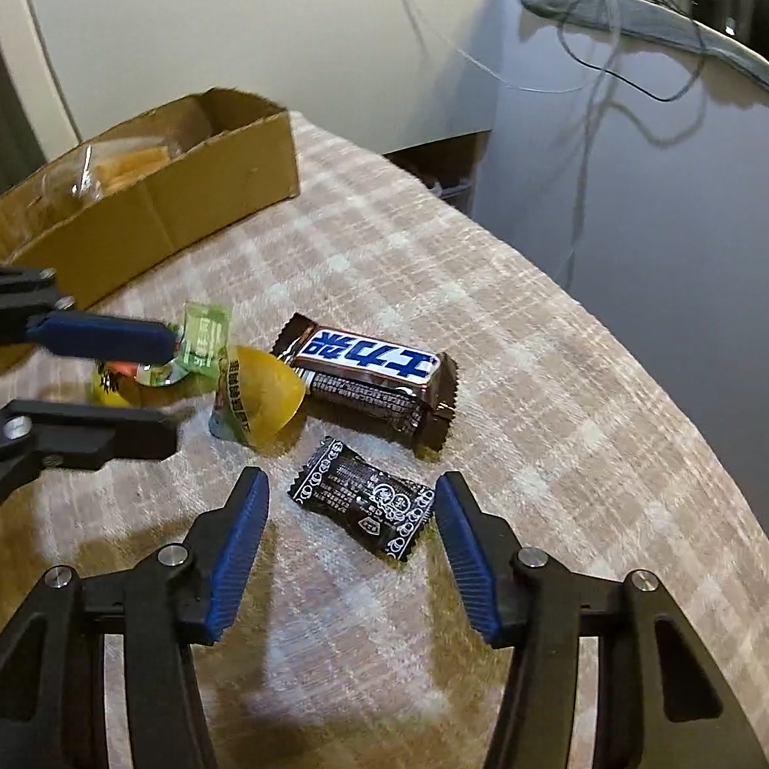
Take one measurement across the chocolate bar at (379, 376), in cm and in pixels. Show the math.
True span: about 8.1 cm
Endpoints: (283, 327), (454, 414)
Apparent span = sqrt((454 - 283)^2 + (414 - 327)^2) = 192 px
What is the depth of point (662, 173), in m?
0.35
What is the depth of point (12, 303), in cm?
11.2
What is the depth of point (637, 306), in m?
0.49
